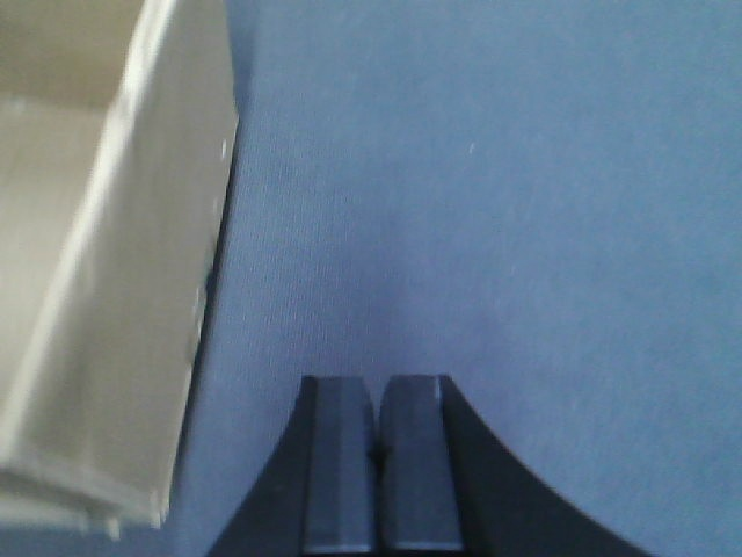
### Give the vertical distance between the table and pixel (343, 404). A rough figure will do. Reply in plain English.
Its height is 0.27 m.

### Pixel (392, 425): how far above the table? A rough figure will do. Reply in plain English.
It's 0.27 m up.

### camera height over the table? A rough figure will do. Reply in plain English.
The camera is at 0.37 m.

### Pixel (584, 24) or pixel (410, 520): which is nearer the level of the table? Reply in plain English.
Pixel (584, 24) is lower.

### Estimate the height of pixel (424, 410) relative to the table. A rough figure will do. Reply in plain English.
It's 0.27 m up.

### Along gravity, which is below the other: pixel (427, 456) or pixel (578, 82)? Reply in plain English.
It's pixel (578, 82).

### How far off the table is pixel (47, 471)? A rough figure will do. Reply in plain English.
It's 0.19 m up.

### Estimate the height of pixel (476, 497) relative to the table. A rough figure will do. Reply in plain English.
It's 0.29 m up.

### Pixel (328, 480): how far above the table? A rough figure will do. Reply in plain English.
It's 0.28 m up.

